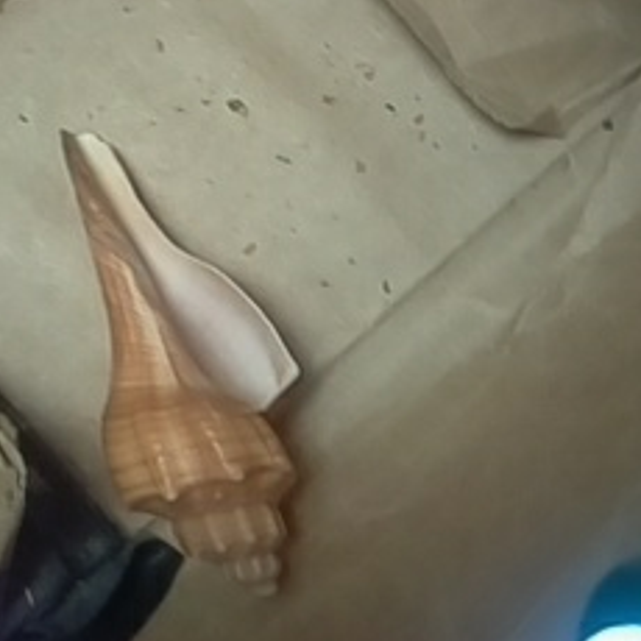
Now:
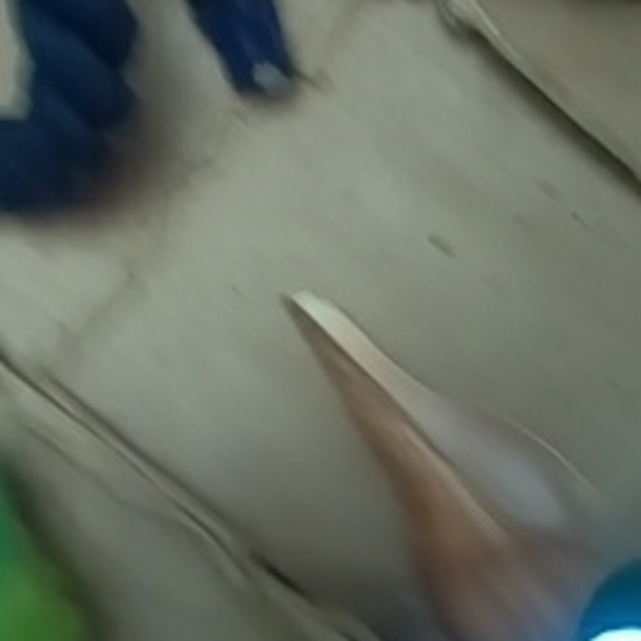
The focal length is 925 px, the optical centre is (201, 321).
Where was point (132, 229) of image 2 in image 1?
out of view
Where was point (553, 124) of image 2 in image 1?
[382, 4]
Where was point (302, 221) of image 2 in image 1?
[101, 60]
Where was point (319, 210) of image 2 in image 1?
[120, 51]
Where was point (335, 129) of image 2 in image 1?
out of view
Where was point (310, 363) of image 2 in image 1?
[75, 200]
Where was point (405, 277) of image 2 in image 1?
[191, 134]
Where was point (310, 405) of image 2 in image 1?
[66, 241]
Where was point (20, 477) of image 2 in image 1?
out of view
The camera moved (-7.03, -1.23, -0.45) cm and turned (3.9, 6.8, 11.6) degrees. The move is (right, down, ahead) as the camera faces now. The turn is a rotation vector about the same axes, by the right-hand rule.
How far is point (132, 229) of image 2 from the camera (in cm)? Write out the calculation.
Same point in image 1: out of view, so can't triangulate
Estimated depth ≈ 18.3 cm
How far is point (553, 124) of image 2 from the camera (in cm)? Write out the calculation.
Same point in image 1: (382, 4)
Lens distortion: small
Without the rotation = (382, 4) rotated by (-3.9, -6.8, -11.6) degrees = (210, 58)
Parallax in x = 210 − 553 = -343 px
Pixels from centre = 210 − 201 = 9 px
Depth = (focal length × move right − pixels from centre × move ahead) / parallax = (925 × (-7.03) − 9 × (-0.45)) / (-343) = (-6502.75 − (-4.05)) / (-343) = -6498.7 / (-343) = 18.9 cm
